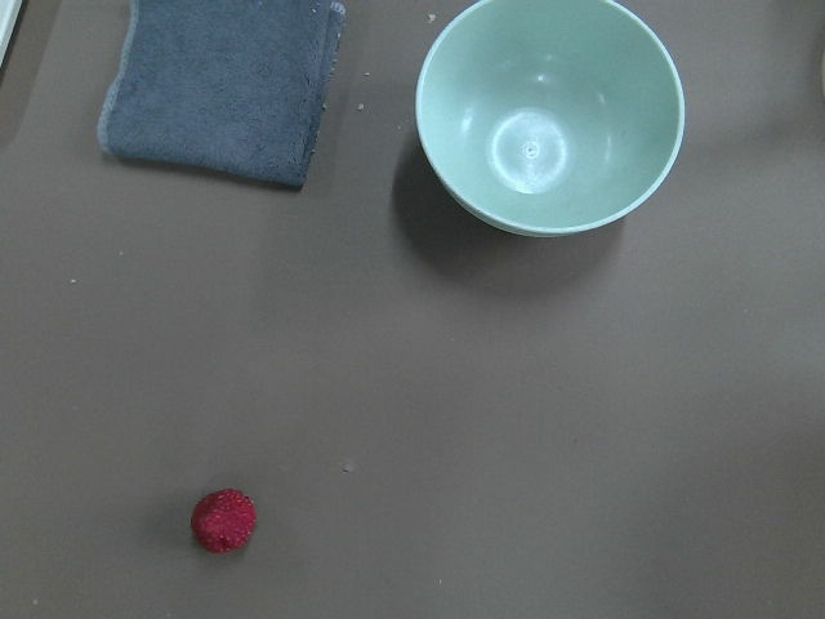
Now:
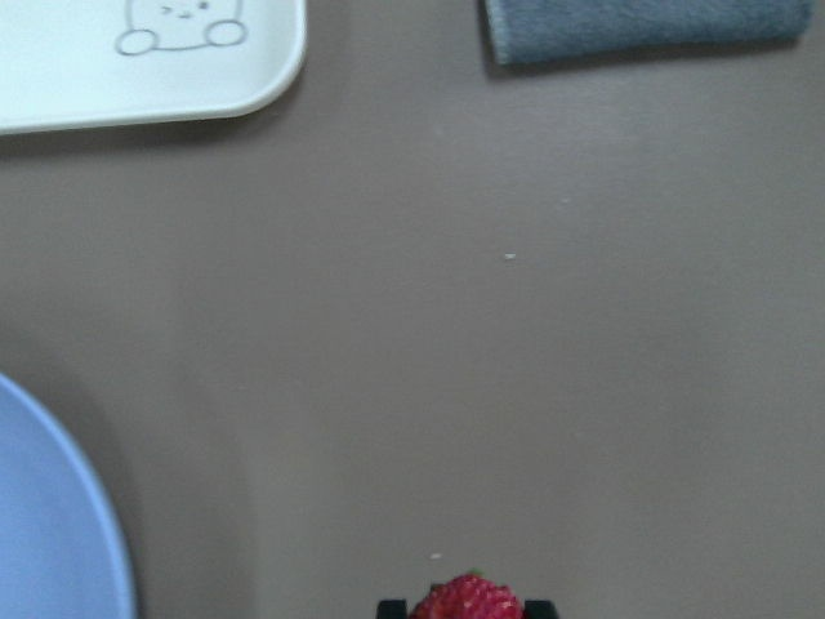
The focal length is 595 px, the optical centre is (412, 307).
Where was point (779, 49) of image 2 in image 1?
[284, 190]
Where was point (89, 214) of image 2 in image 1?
out of view
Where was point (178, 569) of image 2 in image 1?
out of view
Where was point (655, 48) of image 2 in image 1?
[209, 169]
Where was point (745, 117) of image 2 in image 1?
[250, 228]
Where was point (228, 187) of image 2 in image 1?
out of view
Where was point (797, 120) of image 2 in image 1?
[280, 238]
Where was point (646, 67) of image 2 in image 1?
[200, 180]
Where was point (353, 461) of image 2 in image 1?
out of view
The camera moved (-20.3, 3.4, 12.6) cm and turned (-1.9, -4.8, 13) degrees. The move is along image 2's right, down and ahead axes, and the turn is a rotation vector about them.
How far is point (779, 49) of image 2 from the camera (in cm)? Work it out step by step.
Same point in image 1: (284, 190)
Lens distortion: small
Corrected for the turn = (284, 190) rotated by (1.9, 4.8, -13) degrees = (309, 198)
Parallax in x = 309 − 779 = -470 px
Pixels from centre = 309 − 412 = -103 px
Depth = (focal length × move right − pixels from centre × move ahead) / parallax = (595 × (-20.3) − (-103) × 12.6) / (-470) = (-12078.5 − (-1297.8)) / (-470) = -10780.7 / (-470) = 22.9 cm
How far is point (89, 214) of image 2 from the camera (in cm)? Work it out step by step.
Same point in image 1: out of view, so can't triangulate
Depth ≈ 25.5 cm
